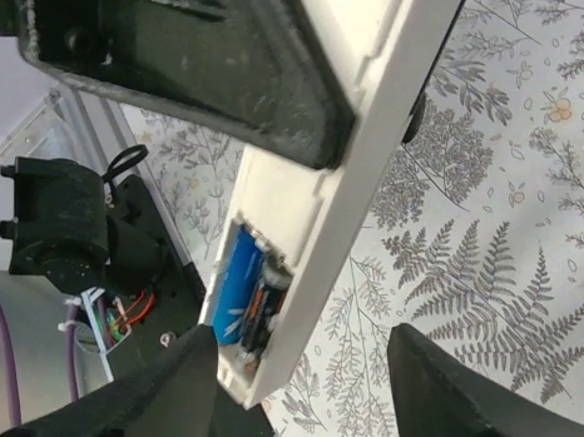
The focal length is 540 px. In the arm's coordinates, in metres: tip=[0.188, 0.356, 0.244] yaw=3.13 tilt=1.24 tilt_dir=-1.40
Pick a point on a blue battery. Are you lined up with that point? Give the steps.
Blue battery: pixel (246, 259)
Going straight down, the gripper lands at: (301, 335)
Offset right in the picture ≈ -0.009 m
Offset up in the picture ≈ 0.019 m
Picture right, in the arm's axes = (cos(yaw), sin(yaw)) = (cos(3.13), sin(3.13)) = (-1.000, 0.012)
Picture up, in the arm's axes = (-sin(yaw), cos(yaw)) = (-0.012, -1.000)
Move = offset right · picture right + offset up · picture up = -0.009 · (-1.000, 0.012) + 0.019 · (-0.012, -1.000) = (0.009, -0.019) m
Goal = tip + move = (0.188, 0.356) + (0.009, -0.019) = (0.197, 0.337) m
Length of the move = √(0.009² + (-0.019)²) = 0.021 m
Lined up (within 0.02 m)? 0.021 ≥ 0.02, so no
